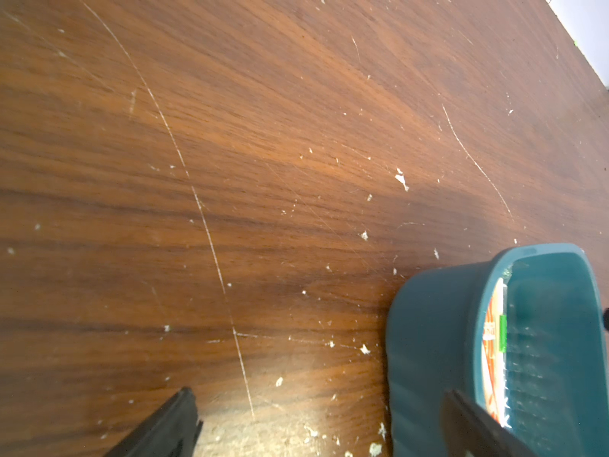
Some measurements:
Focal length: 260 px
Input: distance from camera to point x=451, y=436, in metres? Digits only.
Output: 0.079
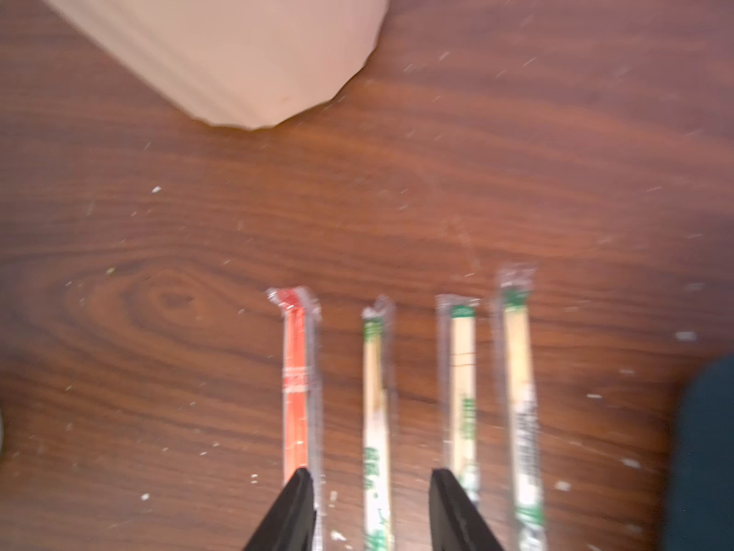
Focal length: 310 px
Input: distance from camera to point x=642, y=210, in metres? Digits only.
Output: 0.166
